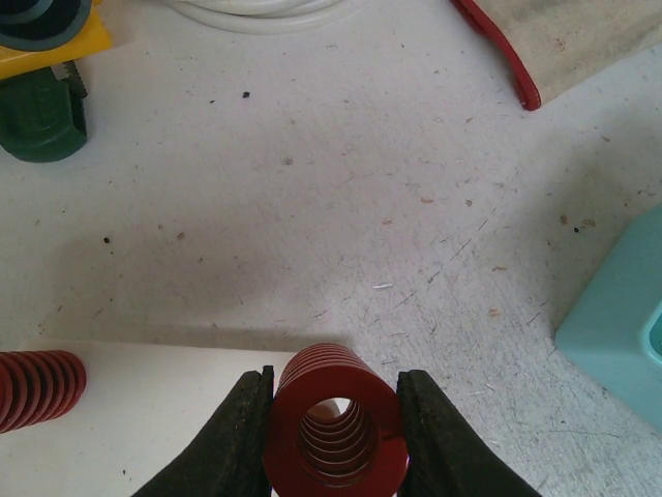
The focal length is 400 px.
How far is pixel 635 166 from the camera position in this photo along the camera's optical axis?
0.772ft

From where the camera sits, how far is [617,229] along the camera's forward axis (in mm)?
225

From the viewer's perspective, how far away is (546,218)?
0.738ft

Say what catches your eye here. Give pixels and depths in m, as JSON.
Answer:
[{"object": "white base plate", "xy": [124, 435], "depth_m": 0.179}, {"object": "large red spring", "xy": [333, 425], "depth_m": 0.119}]

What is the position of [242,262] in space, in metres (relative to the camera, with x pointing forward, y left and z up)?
(0.211, 0.050, -0.005)

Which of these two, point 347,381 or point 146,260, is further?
point 146,260

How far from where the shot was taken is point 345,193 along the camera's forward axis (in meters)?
0.223

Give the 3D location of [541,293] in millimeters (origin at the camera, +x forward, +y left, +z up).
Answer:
(215, -109, -21)

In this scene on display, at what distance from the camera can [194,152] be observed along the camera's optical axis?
0.223m

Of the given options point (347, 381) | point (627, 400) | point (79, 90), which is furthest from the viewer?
point (79, 90)

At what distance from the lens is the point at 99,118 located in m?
0.225

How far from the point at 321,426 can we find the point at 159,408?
10.2 centimetres

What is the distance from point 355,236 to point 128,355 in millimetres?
125

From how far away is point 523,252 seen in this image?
0.220 meters

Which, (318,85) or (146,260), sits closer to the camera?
(146,260)

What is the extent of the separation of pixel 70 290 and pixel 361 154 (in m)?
0.169

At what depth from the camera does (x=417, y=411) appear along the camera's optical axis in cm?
7.6
